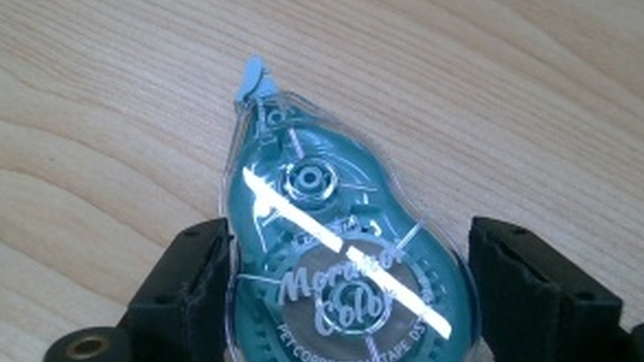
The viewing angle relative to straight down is 25°.
